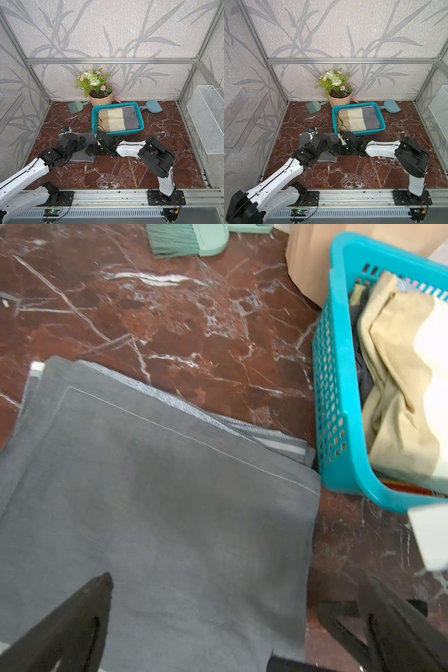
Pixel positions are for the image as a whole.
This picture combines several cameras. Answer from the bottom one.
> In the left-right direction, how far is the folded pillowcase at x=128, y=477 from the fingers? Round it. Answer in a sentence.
The left/right displacement of the folded pillowcase at x=128, y=477 relative to the tool tip is 10 centimeters left.
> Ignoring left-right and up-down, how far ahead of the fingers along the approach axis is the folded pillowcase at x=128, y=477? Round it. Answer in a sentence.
The forward distance from the fingertips along the gripper's axis to the folded pillowcase at x=128, y=477 is 13 centimeters.
